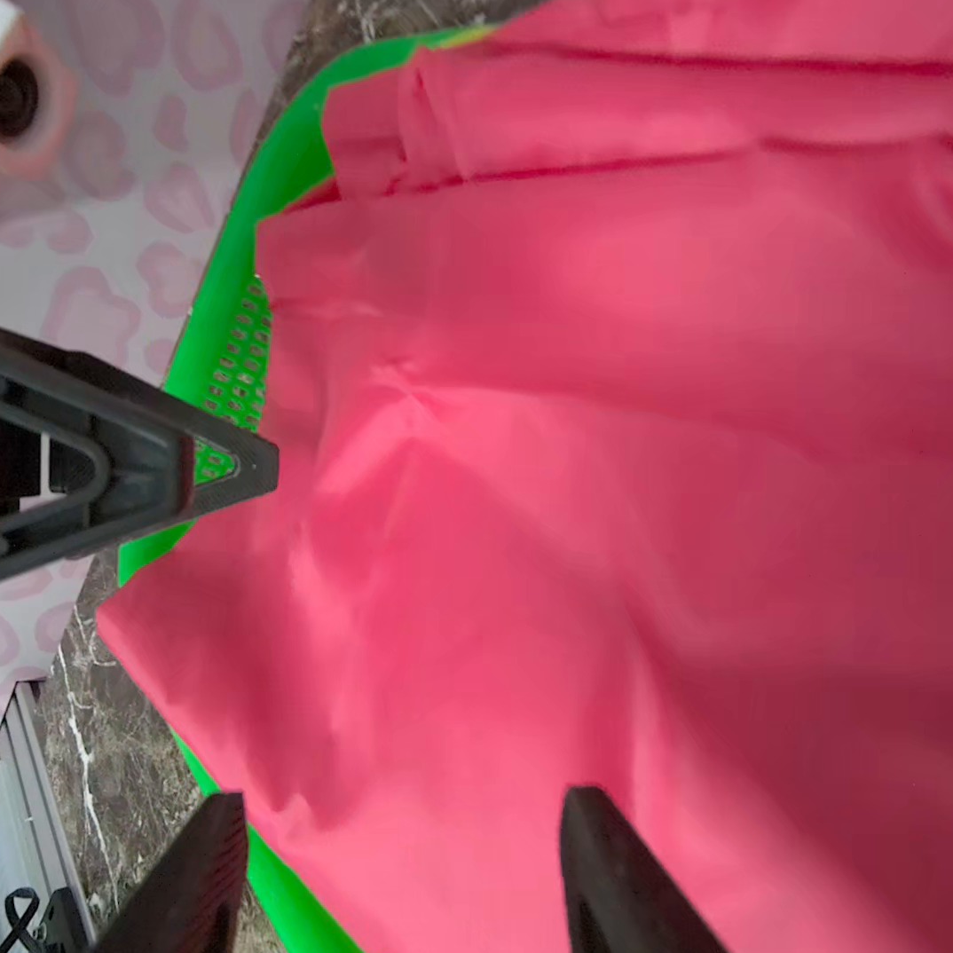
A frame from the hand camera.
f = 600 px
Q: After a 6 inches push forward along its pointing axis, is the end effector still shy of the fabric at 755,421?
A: No
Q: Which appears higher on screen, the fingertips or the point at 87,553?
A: The point at 87,553
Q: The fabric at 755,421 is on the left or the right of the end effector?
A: Right
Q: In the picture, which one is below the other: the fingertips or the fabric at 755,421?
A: The fingertips
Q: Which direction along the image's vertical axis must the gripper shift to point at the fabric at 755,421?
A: Up
